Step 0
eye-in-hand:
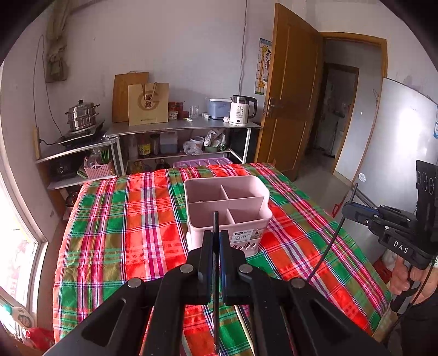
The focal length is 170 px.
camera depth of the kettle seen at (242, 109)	45.3 inches
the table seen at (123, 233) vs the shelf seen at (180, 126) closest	the table
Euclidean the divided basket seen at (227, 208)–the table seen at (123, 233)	9.9 inches
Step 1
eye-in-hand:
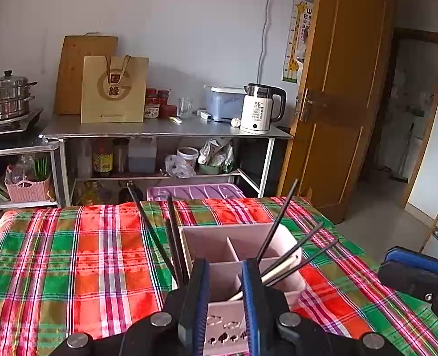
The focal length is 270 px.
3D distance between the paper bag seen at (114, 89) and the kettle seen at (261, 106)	27.4 inches
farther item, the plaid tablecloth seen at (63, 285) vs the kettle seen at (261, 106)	the kettle
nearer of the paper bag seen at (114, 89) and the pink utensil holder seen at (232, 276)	the pink utensil holder
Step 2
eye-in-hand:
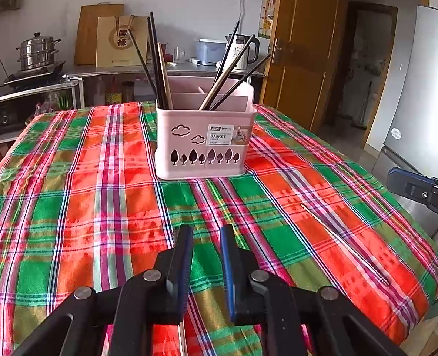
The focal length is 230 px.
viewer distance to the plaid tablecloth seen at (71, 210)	9.9 inches
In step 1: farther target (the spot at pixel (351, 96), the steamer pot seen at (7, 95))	the spot at pixel (351, 96)
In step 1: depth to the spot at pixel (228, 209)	25.1 inches
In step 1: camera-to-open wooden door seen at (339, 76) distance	54.6 inches
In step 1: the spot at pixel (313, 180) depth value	64.9 inches
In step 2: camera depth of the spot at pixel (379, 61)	105.0 inches
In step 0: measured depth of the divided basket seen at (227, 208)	11.9 inches
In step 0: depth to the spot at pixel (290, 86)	46.6 inches
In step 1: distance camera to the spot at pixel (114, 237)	19.1 inches
